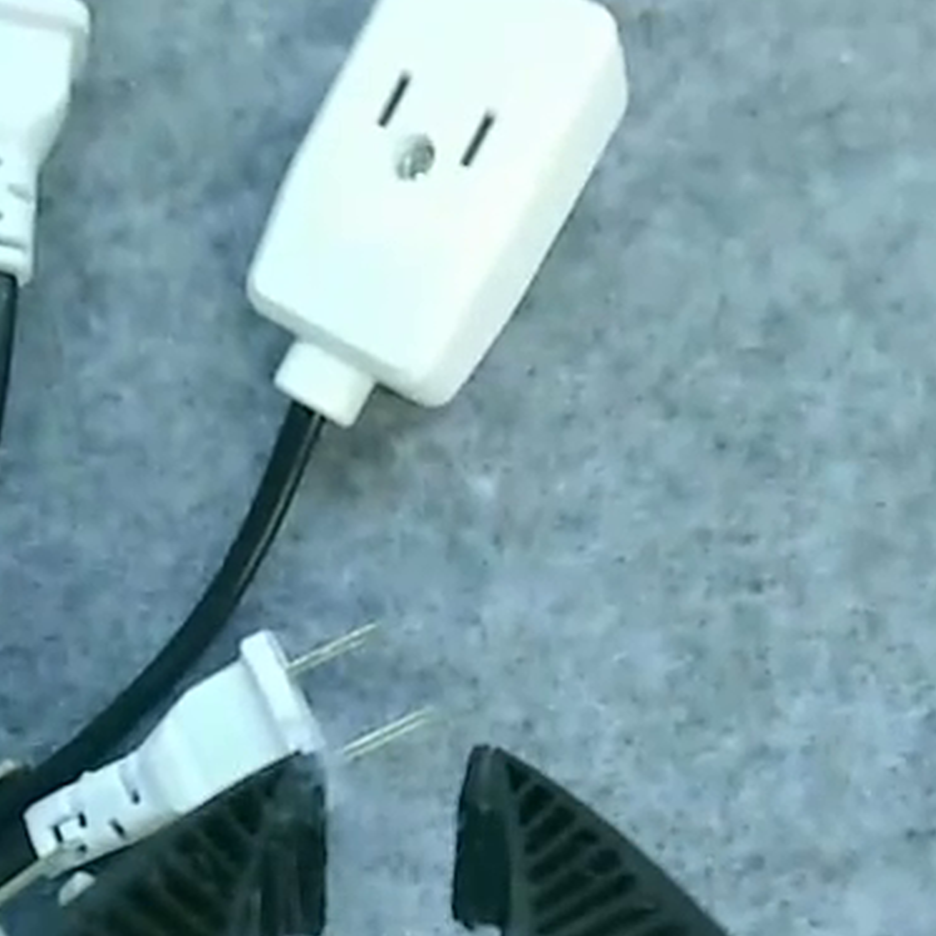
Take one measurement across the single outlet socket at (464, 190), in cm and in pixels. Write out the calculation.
Physical size ≈ 3.2 cm
Endpoints: (317, 113), (552, 237)
Size in the image = √((552 - 317)² + (237 - 113)²) = 266 px
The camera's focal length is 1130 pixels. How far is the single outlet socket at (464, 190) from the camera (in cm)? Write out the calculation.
Distance = focal length · physical size / size in the image = 1130 · 3.2 / 266 = 13.6 cm
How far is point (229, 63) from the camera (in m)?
0.156
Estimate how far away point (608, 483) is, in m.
0.149
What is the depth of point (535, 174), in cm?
12.9
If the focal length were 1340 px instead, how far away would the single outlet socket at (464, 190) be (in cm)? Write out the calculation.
Distance = focal length · physical size / size in the image = 1340 · 3.2 / 266 = 16.1 cm
